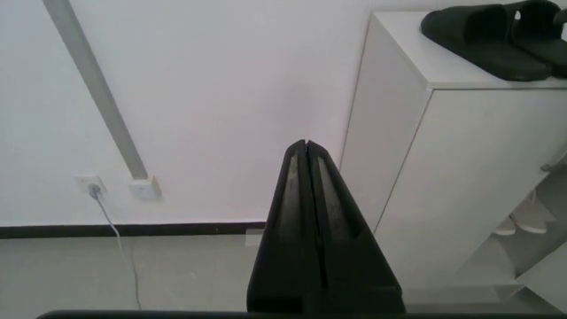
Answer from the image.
The black slippers near (496, 31) has a depth from the camera of 38.2 cm.
Seen from the camera, the white slippers near (530, 217) lies at a depth of 67.2 cm.
The z-distance from the camera to the cabinet near (390, 159) is 44.8 cm.
The distance between the lens and the spot at pixel (120, 70) is 56.3 cm.
Seen from the camera, of the spot at pixel (452, 73) and the spot at pixel (429, 198) the further one is the spot at pixel (429, 198).
Along the camera's viewing axis, the spot at pixel (535, 139) is 39.5 cm out.
Measured point to point, the white slippers near (530, 217) and the cabinet near (390, 159) are 49.2 cm apart.
Of the spot at pixel (503, 172) and the spot at pixel (29, 155), the one nearer the lens is the spot at pixel (503, 172).
